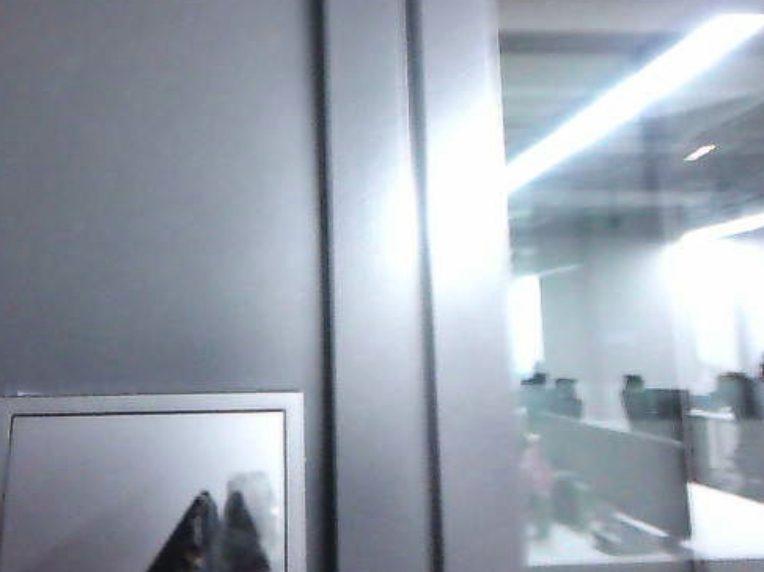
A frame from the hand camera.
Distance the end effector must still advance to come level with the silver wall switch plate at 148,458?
7 centimetres more.
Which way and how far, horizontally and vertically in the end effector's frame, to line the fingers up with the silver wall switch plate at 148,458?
The alignment correction needed for the silver wall switch plate at 148,458 in the gripper's frame is 3 centimetres to the left and 7 centimetres down.
